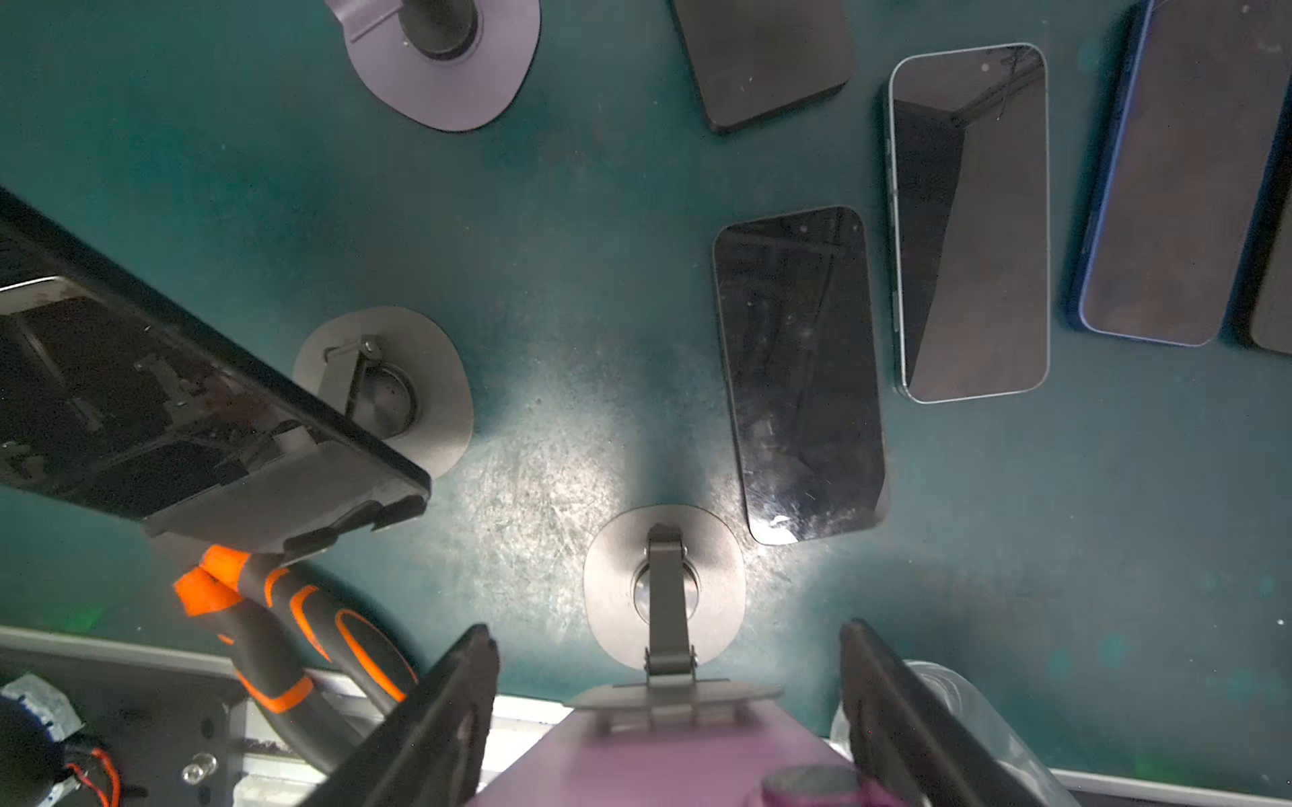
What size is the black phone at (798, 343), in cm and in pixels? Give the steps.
Physical span ≈ 14.7 cm
Opposite edges: (785, 215), (819, 537)
Span in pixels = √((819 − 785)² + (537 − 215)²) = 324 px
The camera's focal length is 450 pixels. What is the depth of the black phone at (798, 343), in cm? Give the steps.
Depth = focal length × physical span / span in pixels = 450 × 14.7 / 324 = 20.4 cm
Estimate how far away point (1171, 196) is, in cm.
21.3
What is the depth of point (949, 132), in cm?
20.9
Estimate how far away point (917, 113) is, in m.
0.208
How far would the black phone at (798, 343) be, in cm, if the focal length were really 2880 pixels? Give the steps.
Depth = focal length × physical span / span in pixels = 2880 × 14.7 / 324 = 130.7 cm
